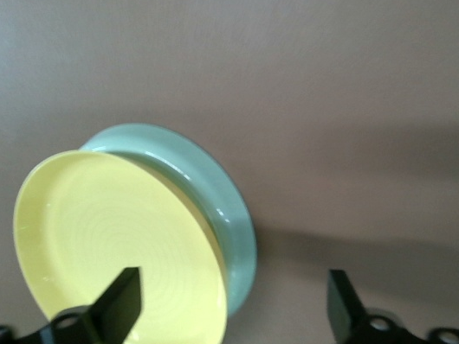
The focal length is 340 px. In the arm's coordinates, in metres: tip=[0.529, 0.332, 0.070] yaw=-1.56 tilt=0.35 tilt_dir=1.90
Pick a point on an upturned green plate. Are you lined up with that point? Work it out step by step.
Upturned green plate: at (228, 208)
Going straight down, the gripper lands at: (278, 221)
Error right in the picture ≈ -0.032 m
Error up in the picture ≈ 0.010 m
Picture right, in the arm's axes = (cos(yaw), sin(yaw)) = (cos(-1.56), sin(-1.56)) = (0.011, -1.000)
Picture up, in the arm's axes = (-sin(yaw), cos(yaw)) = (1.000, 0.011)
Move = error right × picture right + error up × picture up = -0.032 × (0.011, -1.000) + 0.010 × (1.000, 0.011) = (0.010, 0.032) m
Target = tip + move = (0.529, 0.332) + (0.010, 0.032) = (0.539, 0.364) m
Length of the move = √(0.010² + 0.032²) = 0.034 m
Lined up (within 0.02 m)? 0.034 ≥ 0.02, so no
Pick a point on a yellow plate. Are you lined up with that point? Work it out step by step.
Yellow plate: at (119, 252)
Going straight down, the gripper lands at: (278, 221)
Error right in the picture ≈ -0.123 m
Error up in the picture ≈ -0.035 m
Picture right, in the arm's axes = (cos(yaw), sin(yaw)) = (cos(-1.56), sin(-1.56)) = (0.011, -1.000)
Picture up, in the arm's axes = (-sin(yaw), cos(yaw)) = (1.000, 0.011)
Move = error right × picture right + error up × picture up = -0.123 × (0.011, -1.000) + (-0.035) × (1.000, 0.011) = (-0.036, 0.123) m
Target = tip + move = (0.529, 0.332) + (-0.036, 0.123) = (0.493, 0.455) m
Length of the move = √((-0.036)² + 0.123²) = 0.128 m
Lined up (within 0.02 m)? 0.128 ≥ 0.02, so no
